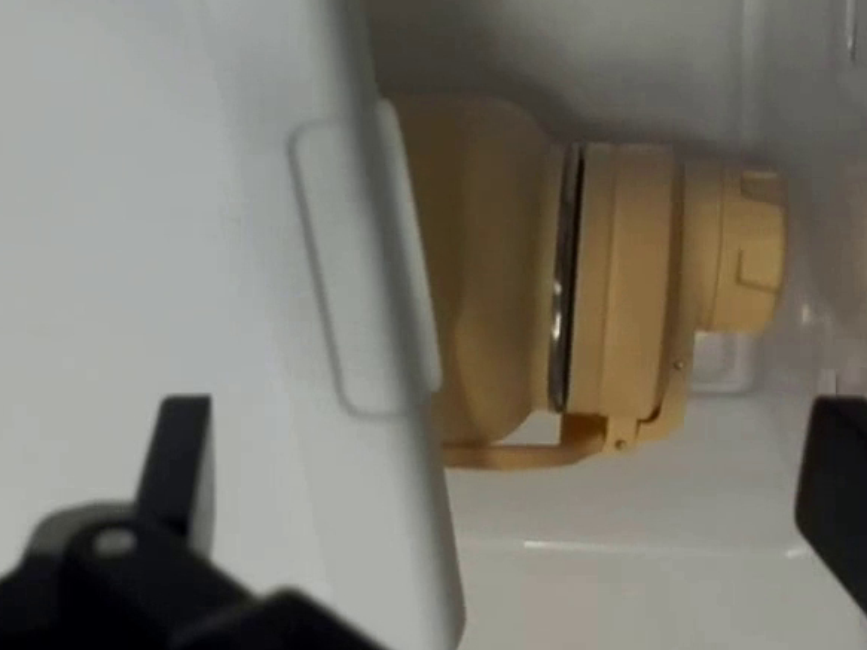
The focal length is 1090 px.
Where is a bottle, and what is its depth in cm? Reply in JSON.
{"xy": [603, 247], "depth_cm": 23.7}
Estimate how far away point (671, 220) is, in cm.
23.6
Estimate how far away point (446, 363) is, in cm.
24.8
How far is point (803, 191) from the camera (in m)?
0.288
